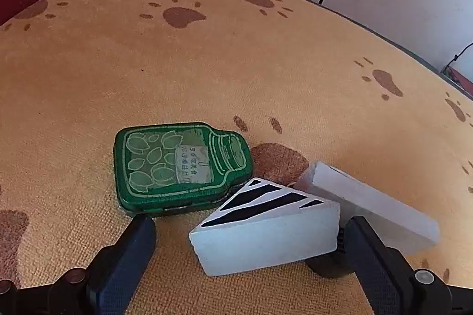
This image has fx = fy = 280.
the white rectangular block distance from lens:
128 mm
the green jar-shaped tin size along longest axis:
64 mm
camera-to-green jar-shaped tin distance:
122 mm
